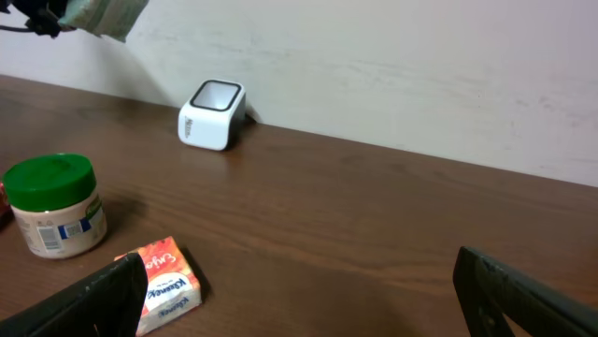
In this image, the crinkly orange-and-white packet at pixel (173,298) sits on the gripper's left.
To line up on the crinkly orange-and-white packet at pixel (173,298), the camera view shows the gripper should go down.
Lining the jaws up with the pale green toilet tissue pack requires a translation of 0.250 meters to the left and 0.086 meters up.
